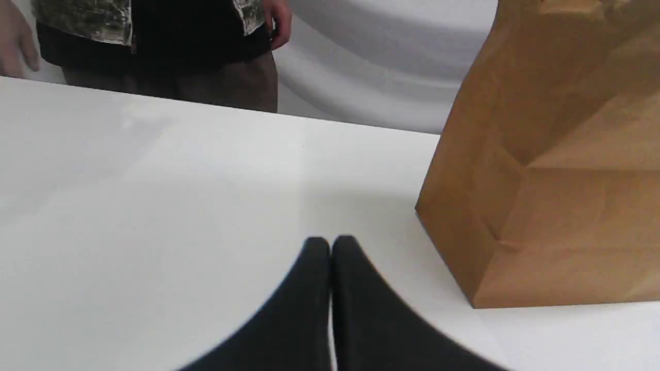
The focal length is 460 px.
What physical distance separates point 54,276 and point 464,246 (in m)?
0.341

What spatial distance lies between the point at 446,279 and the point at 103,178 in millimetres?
361

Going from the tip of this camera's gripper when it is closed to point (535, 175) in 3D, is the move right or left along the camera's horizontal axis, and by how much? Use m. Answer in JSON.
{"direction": "right", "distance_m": 0.154}

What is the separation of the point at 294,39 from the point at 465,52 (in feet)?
1.554

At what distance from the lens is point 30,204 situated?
437 mm

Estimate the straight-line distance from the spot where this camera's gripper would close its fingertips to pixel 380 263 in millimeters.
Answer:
326

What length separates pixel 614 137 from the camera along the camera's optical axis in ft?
1.070

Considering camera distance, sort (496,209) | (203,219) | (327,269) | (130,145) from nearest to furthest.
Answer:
(327,269)
(496,209)
(203,219)
(130,145)

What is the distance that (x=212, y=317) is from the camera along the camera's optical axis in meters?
0.351

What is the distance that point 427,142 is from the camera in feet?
2.270

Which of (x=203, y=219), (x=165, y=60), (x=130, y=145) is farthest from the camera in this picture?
(x=165, y=60)

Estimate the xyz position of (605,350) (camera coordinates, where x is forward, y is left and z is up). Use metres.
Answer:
(0.383, -0.230, -0.158)

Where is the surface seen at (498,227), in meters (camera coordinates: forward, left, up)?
(0.373, -0.139, -0.055)

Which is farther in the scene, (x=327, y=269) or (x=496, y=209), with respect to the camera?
(x=496, y=209)

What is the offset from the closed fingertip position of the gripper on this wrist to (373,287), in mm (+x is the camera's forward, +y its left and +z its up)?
(-33, -7, 5)

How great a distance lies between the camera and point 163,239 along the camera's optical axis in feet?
1.374

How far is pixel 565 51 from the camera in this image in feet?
1.037

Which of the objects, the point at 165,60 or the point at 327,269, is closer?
the point at 327,269

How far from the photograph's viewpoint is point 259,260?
0.413m

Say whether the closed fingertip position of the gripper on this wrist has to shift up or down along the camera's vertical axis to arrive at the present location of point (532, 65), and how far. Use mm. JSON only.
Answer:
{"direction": "up", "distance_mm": 97}

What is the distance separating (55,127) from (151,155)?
135 millimetres

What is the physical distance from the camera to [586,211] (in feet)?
1.204

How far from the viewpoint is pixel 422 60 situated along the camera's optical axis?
130.0cm

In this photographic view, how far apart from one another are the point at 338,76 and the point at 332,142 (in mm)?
725

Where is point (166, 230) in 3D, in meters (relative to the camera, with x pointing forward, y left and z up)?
(0.432, 0.147, -0.066)

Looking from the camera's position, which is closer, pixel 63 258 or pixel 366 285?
pixel 366 285

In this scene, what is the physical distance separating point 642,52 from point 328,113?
113.2cm
